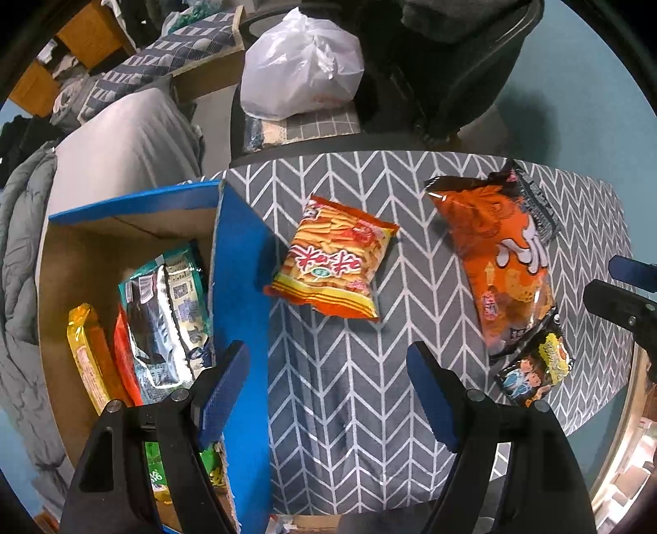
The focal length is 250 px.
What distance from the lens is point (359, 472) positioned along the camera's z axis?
196mm

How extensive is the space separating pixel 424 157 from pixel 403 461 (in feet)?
1.023

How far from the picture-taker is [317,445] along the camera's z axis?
7.92 inches

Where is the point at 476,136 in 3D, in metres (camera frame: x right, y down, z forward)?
(0.534, -0.502, 0.682)

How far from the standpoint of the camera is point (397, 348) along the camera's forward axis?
0.684 ft

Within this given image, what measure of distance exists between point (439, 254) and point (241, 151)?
0.422 metres

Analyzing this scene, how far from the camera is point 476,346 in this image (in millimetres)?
205

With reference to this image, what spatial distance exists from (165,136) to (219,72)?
1.941ft

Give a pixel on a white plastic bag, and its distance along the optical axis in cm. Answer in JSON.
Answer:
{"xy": [299, 70], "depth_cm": 33.5}

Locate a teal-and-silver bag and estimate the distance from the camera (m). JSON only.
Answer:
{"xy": [168, 320], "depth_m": 0.177}

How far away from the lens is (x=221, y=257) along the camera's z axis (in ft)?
0.370

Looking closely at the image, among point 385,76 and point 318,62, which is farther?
point 385,76

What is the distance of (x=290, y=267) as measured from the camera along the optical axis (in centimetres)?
17.1

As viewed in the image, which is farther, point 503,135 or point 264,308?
point 503,135

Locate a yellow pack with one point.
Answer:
[90,353]

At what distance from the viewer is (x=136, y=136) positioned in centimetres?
57.3

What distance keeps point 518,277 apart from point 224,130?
1302 millimetres

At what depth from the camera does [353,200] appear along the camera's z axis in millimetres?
223

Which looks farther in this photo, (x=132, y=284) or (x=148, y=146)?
(x=148, y=146)

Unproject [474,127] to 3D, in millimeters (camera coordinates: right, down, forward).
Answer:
(532, -537, 677)
